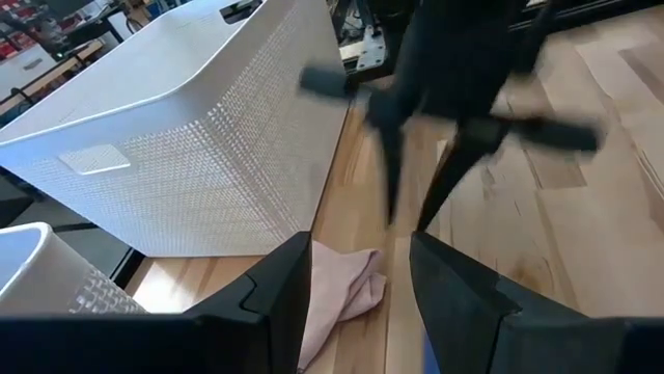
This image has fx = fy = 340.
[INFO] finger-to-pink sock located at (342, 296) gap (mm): 201
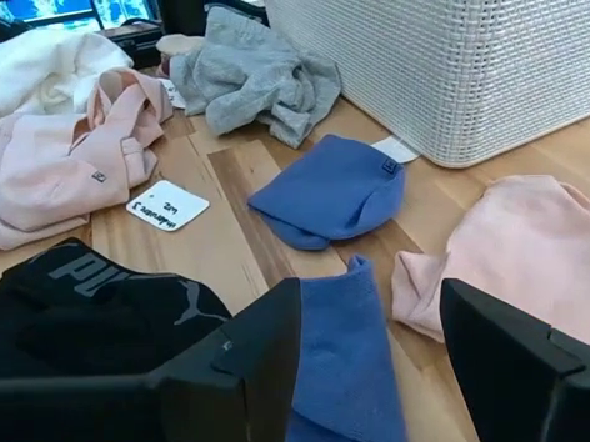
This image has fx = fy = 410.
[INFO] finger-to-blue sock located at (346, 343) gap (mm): 82
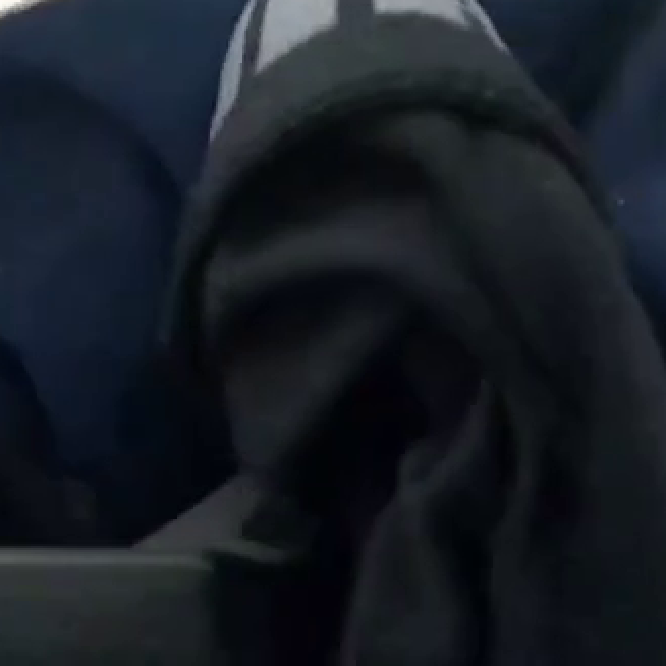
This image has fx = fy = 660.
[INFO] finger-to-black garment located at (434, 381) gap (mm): 46
